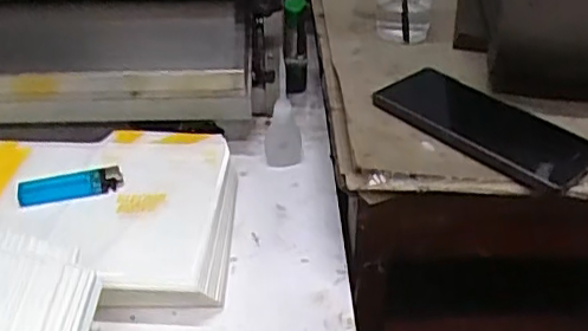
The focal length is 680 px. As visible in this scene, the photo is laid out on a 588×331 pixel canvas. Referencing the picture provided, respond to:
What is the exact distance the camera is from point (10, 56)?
0.934m

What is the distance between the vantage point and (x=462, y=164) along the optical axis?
491 millimetres

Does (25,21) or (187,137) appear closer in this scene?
(187,137)

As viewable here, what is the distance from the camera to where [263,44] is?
748 mm

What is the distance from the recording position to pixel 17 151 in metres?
0.600

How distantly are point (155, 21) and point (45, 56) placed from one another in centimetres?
22.9

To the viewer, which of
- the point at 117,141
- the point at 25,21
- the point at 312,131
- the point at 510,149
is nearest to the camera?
the point at 510,149

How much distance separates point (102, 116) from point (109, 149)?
78 mm

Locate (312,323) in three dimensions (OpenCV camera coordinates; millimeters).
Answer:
(14, 114, 490)

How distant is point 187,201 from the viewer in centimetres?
55.4

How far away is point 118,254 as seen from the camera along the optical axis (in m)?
0.515

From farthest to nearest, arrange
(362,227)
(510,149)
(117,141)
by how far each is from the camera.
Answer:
(117,141) → (510,149) → (362,227)

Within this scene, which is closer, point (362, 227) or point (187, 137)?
point (362, 227)

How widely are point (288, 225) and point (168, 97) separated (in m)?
0.175

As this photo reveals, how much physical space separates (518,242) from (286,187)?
0.696 ft

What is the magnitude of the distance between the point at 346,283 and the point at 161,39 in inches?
16.05

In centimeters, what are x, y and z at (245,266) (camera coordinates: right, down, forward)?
(-3.9, 8.1, 54.1)

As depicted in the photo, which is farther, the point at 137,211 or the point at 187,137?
the point at 187,137

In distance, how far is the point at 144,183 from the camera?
1.852 feet

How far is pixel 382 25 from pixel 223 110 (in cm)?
20.2

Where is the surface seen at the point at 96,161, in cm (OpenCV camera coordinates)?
(-17.4, -0.4, 59.5)

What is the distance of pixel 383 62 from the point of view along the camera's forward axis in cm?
65.2

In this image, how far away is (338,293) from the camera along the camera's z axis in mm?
513
